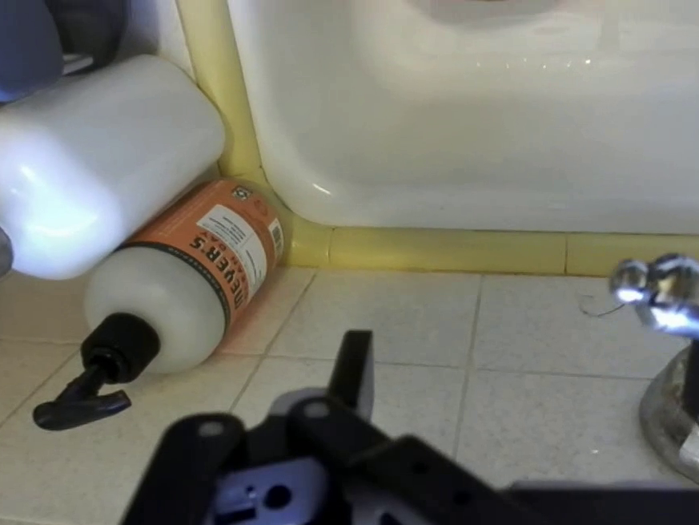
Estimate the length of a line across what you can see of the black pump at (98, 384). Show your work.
Real size ≈ 5.7 cm
Edges: (66, 429), (144, 322)
Size in the image = √((144 - 66)² + (429 - 322)²) = 132 px
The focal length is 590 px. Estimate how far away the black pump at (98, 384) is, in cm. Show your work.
Distance from the camera = focal length · real size / size in the image = 590 · 5.7 / 132 = 25.5 cm
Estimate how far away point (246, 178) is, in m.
0.370
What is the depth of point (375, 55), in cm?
46.2
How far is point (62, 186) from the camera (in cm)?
23.9
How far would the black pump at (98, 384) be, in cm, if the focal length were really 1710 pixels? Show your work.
Distance from the camera = focal length · real size / size in the image = 1710 · 5.7 / 132 = 73.8 cm
